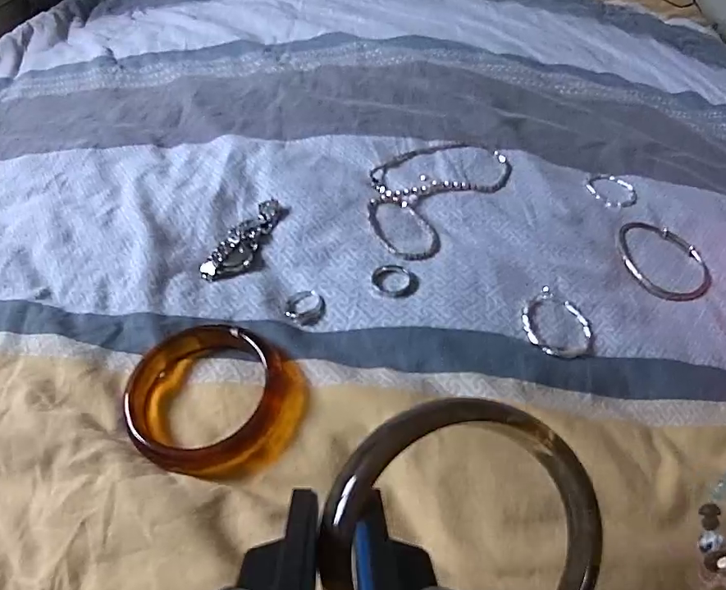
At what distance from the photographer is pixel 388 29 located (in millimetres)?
572

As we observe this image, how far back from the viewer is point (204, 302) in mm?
252

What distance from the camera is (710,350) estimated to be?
0.239 m

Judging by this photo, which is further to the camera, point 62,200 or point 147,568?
point 62,200

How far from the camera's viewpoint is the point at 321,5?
675mm

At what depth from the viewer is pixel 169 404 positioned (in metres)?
0.213

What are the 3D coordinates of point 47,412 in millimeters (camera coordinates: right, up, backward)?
(-151, -51, -202)

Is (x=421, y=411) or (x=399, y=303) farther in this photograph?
(x=399, y=303)

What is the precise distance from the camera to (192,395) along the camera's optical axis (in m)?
0.215

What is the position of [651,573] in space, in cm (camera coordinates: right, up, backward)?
(11.8, -10.5, -15.4)

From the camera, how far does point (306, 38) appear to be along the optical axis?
0.546 metres

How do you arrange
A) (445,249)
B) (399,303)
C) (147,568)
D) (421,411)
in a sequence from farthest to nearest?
(445,249) > (399,303) > (147,568) > (421,411)

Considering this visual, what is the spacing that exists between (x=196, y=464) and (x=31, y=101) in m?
0.546

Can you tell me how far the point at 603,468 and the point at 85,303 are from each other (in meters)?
0.276

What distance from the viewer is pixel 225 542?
16.4cm

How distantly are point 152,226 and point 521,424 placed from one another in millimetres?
256

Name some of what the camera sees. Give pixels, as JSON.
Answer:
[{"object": "dark bangle", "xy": [463, 518]}]

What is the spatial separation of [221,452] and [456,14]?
2.285 feet
